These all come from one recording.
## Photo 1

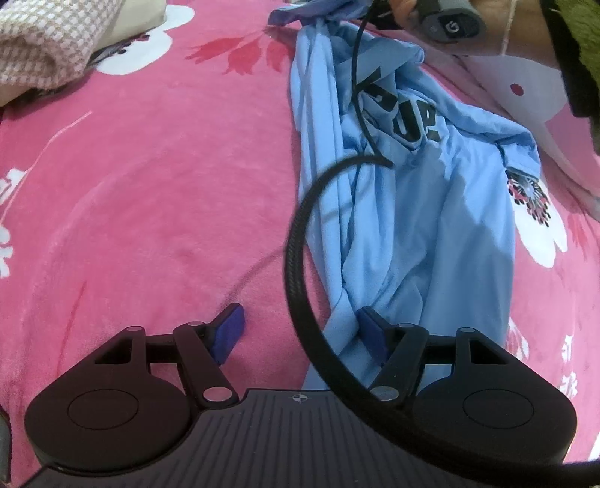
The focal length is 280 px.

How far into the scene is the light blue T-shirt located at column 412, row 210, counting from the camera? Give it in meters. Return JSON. {"value_m": 0.185}
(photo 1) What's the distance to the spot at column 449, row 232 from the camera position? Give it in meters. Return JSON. {"value_m": 0.188}
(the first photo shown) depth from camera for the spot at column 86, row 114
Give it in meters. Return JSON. {"value_m": 0.152}
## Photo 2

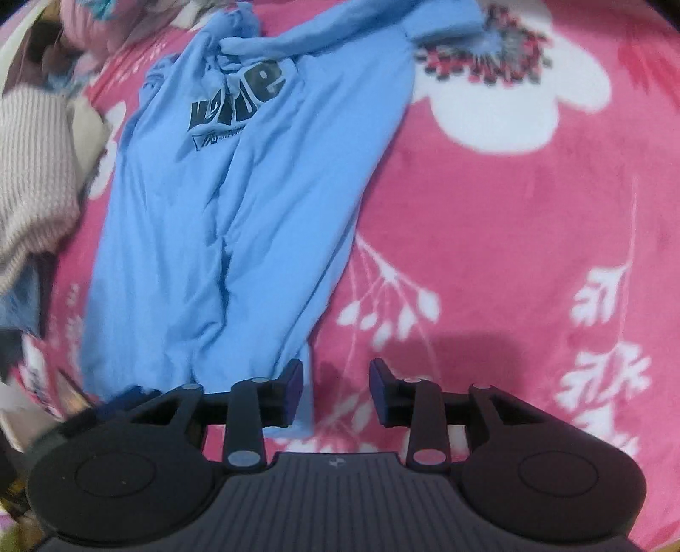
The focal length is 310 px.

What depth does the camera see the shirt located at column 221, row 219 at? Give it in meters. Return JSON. {"value_m": 0.242}
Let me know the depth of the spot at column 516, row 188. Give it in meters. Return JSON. {"value_m": 0.175}
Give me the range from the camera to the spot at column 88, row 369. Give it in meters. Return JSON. {"value_m": 0.292}
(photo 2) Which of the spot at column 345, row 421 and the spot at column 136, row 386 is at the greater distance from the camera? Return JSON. {"value": "spot at column 136, row 386"}
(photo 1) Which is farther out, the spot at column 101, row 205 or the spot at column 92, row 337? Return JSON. {"value": "spot at column 101, row 205"}
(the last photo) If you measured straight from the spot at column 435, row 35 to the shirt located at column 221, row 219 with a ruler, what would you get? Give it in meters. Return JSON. {"value_m": 0.236}
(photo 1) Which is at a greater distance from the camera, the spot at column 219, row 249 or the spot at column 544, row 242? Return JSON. {"value": "spot at column 544, row 242"}
